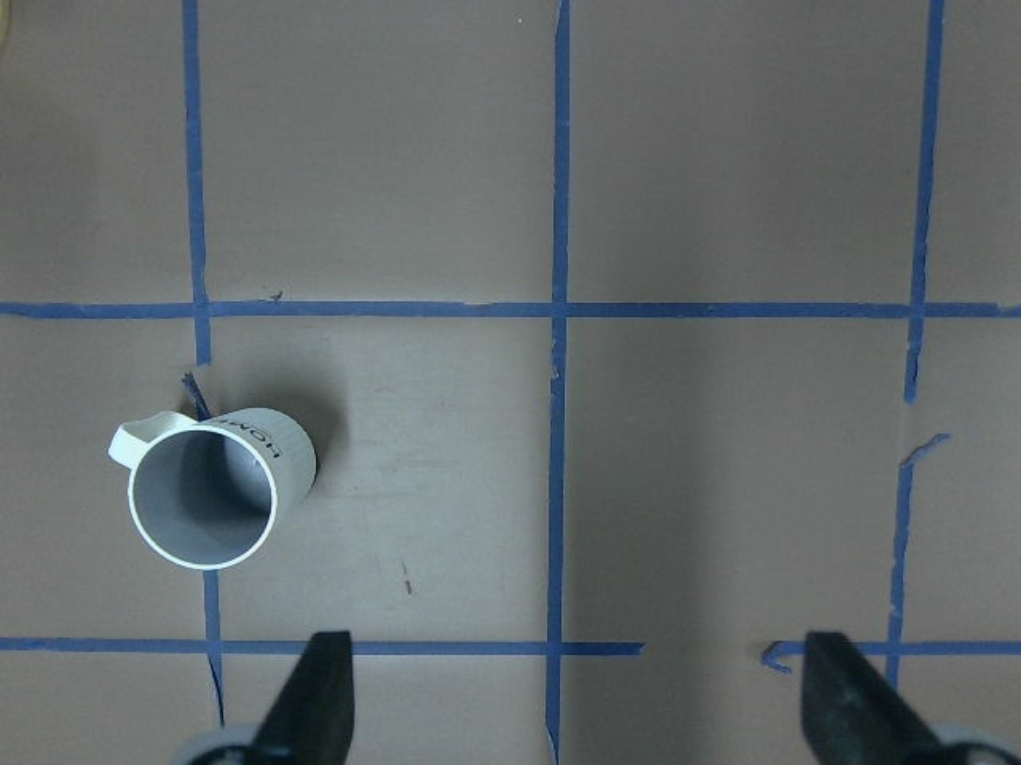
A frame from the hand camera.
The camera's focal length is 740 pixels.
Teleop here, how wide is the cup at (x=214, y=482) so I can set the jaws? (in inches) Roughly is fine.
I'd put it at 4 inches.
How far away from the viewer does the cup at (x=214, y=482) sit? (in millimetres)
Maybe 503 millimetres.
